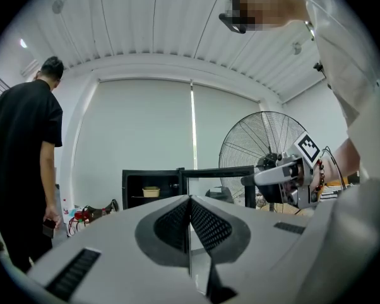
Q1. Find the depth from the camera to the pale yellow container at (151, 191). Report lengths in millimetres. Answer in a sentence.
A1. Relative to the camera, the pale yellow container at (151, 191) sits at a depth of 552 mm.

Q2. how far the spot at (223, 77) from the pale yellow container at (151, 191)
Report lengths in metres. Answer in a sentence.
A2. As the crow flies, the spot at (223, 77) to the pale yellow container at (151, 191) is 2.088 m.

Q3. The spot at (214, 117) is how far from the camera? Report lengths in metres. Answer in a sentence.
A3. Relative to the camera, the spot at (214, 117) sits at a depth of 1.446 m.

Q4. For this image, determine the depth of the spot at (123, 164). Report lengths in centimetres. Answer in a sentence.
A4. Along the camera's viewing axis, the spot at (123, 164) is 101.4 cm out.

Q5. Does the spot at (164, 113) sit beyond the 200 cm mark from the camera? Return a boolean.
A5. False

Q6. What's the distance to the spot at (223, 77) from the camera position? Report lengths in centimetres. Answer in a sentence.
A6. The spot at (223, 77) appears at a camera distance of 146.6 cm.

